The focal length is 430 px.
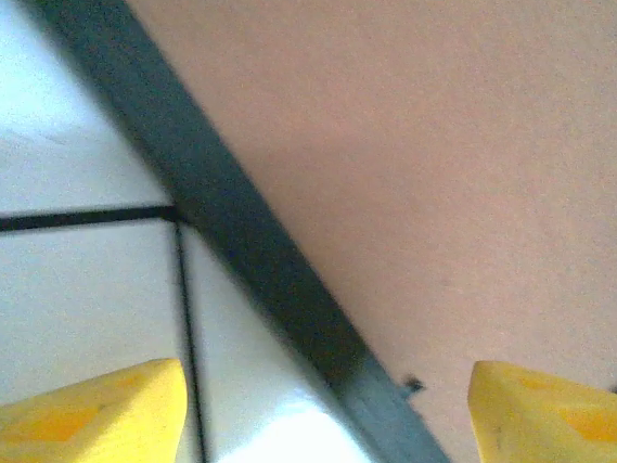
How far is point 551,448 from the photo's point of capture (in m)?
0.062

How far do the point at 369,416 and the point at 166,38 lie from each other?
0.115 m

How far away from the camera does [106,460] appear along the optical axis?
6.4cm

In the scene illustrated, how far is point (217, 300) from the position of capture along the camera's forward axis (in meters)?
0.107

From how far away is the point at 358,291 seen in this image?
4.92 inches

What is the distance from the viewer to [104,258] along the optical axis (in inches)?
3.77

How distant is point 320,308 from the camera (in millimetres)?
118

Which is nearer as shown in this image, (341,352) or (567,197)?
(341,352)

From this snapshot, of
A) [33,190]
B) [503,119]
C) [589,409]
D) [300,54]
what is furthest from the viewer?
[503,119]

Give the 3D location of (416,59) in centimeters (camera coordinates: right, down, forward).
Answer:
(3.5, -5.5, 13.6)

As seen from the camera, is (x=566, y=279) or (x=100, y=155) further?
(x=566, y=279)

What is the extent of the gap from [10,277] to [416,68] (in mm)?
123

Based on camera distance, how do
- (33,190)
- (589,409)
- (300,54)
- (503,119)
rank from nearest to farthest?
(589,409) < (33,190) < (300,54) < (503,119)

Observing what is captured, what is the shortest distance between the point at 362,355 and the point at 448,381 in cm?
3.6

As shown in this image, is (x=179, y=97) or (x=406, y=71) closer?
(x=179, y=97)

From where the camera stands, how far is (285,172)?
4.54 inches

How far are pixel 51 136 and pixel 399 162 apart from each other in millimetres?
92

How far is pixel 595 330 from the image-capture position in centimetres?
17.4

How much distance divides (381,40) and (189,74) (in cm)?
6.1

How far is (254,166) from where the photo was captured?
0.111 m

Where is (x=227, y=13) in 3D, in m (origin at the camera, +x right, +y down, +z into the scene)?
(-0.021, -0.056, 0.109)

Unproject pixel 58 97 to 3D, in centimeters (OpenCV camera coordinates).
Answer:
(-5.4, -2.9, 9.2)

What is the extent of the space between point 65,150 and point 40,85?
14 millimetres
